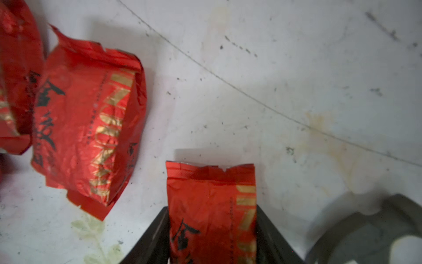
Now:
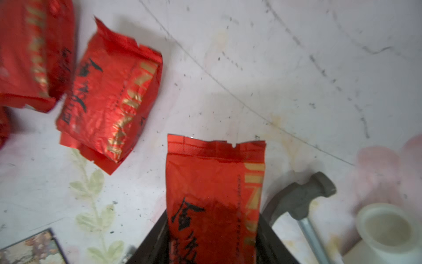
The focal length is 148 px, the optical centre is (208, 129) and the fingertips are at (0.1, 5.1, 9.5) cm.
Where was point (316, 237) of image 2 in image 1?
out of view
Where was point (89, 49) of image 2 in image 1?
[47, 68]
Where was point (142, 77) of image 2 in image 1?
[116, 94]
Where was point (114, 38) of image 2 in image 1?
[78, 47]
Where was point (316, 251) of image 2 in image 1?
out of view
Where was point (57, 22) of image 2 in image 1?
[16, 41]
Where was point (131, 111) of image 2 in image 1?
[111, 141]
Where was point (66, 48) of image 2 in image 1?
[33, 71]
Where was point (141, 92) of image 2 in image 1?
[119, 114]
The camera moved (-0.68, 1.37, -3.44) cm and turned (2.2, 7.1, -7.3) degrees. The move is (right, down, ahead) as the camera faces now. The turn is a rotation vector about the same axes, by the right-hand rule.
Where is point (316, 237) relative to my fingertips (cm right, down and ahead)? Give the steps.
Match in image 1: out of view, so can't triangulate
Depth ≈ 12.2 cm
Right of the camera ≈ 8.9 cm
Down from the camera ≈ 8.3 cm
From the fingertips = (right, down, depth) − fingertips = (8.9, 8.3, 12.2) − (0.1, 5.1, 9.5) = (8.8, 3.2, 2.7) cm
Is that point where the fingertips would close? no
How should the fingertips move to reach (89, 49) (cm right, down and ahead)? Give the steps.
Match in image 1: (47, 68)
Lens distortion: small
Without the rotation = (47, 68) rotated by (-2.2, -7.1, 7.3) degrees = (15, 42)
Disparity in x = 15 − 89 = -74 px
Pixels from centre = 15 − 208 = -193 px
Depth = (focal length × move right − pixels from centre × move ahead) ÷ disparity = (148 × (-0.68) − (-193) × (-3.44)) ÷ (-74) = (-100.64 − 663.92) ÷ (-74) = -764.56 ÷ (-74) = 10.3 cm
Right of the camera ≈ -8.3 cm
Down from the camera ≈ -5.2 cm
From the fingertips = (right, down, depth) − fingertips = (-8.3, -5.2, 10.3) − (0.1, 5.1, 9.5) = (-8.4, -10.3, 0.8) cm
Is that point where the fingertips would close? no
